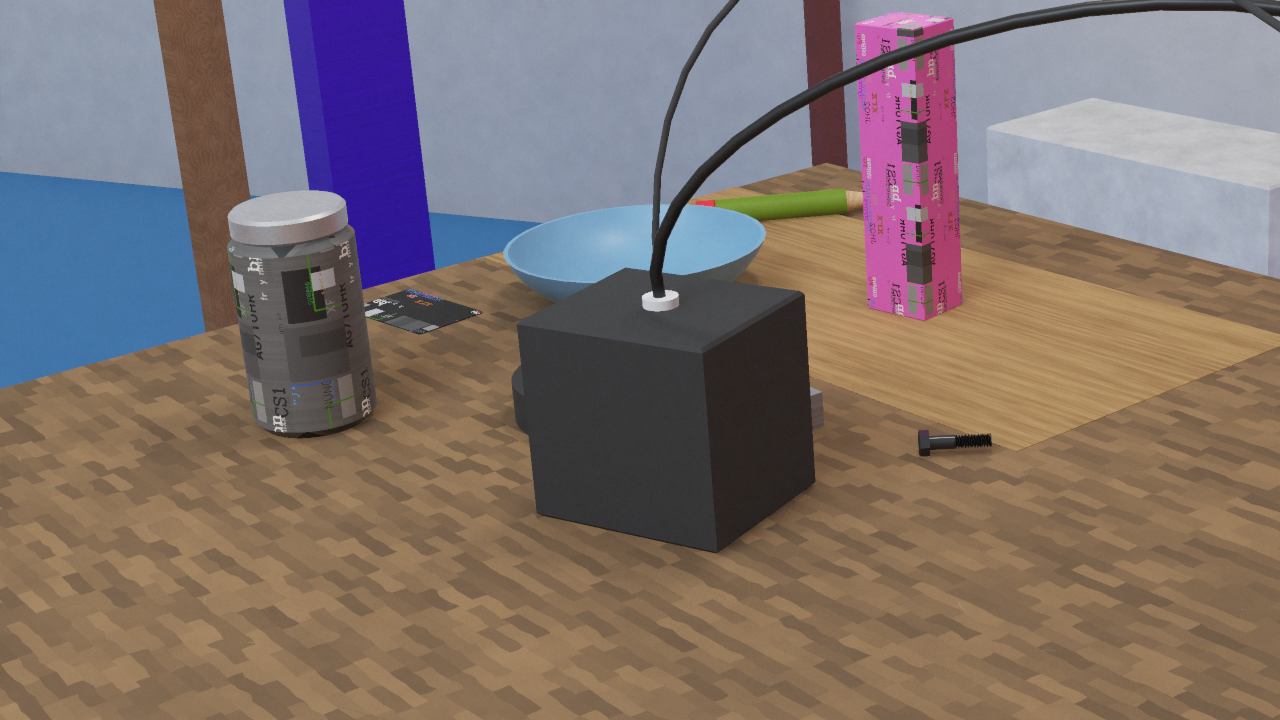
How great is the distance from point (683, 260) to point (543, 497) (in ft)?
1.341

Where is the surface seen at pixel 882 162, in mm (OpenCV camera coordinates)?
(152, -124, 1361)

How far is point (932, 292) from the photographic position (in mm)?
1375

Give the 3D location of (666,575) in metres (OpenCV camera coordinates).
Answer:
(0.013, 0.105, 1.059)

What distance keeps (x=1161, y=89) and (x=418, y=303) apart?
258.4 centimetres

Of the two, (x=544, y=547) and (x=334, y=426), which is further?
(x=334, y=426)

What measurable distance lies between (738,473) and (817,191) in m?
0.564

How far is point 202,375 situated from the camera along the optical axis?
139.1 cm

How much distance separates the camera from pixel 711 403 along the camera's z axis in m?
1.052

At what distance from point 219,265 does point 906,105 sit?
2335mm

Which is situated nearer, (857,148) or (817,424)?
(817,424)

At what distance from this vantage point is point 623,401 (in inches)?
42.43

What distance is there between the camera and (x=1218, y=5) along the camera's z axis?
919mm

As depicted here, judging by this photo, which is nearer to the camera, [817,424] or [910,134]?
[817,424]

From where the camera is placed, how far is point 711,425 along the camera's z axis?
105.4 cm

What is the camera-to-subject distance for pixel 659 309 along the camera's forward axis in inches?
43.19

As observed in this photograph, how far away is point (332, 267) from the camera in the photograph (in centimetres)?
124.1
